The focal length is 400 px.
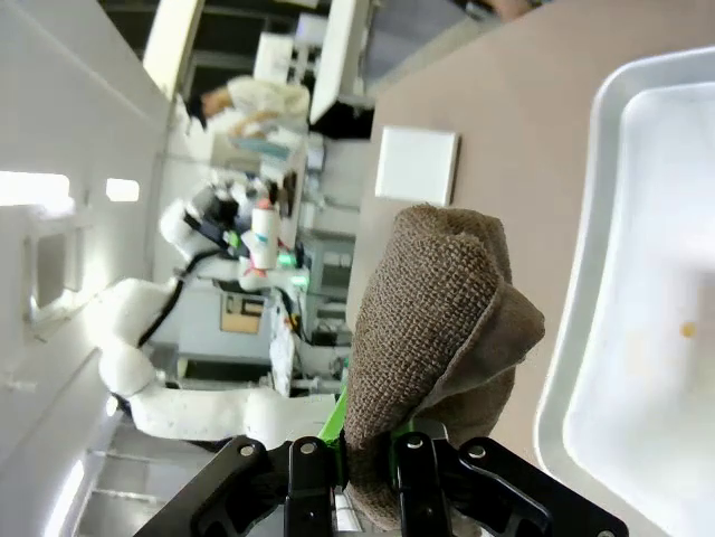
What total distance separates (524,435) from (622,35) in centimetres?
40.7

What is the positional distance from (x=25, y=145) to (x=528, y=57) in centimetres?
263.2

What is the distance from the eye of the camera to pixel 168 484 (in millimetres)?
3188

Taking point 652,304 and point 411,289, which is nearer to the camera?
point 411,289

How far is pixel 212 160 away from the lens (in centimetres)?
544.1

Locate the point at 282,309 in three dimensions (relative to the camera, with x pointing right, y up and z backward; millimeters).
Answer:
(-478, -206, -2563)

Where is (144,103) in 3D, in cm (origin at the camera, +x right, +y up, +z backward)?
(-247.4, 201.2, -400.9)

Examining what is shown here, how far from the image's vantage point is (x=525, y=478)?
0.274 feet

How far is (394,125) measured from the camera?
0.837 m

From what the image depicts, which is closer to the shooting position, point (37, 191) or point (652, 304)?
point (652, 304)

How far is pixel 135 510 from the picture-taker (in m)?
2.722

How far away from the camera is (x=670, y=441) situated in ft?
0.698

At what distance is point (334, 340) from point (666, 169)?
2.237 meters

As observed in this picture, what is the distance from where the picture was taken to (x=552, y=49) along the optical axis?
1.212ft

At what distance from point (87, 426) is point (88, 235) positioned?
1.798 meters

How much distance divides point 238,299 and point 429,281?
3.083 m

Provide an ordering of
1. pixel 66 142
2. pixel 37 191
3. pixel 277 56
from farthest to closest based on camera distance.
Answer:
pixel 277 56 → pixel 66 142 → pixel 37 191

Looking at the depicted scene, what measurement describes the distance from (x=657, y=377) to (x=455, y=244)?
253 millimetres

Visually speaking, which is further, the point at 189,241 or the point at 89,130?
the point at 89,130

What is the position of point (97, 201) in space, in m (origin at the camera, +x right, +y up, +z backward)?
(-2.391, 0.688, -3.193)

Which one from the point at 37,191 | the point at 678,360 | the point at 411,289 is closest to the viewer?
the point at 411,289

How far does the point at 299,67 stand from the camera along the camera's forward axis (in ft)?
14.422

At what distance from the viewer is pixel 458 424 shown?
0.438 ft
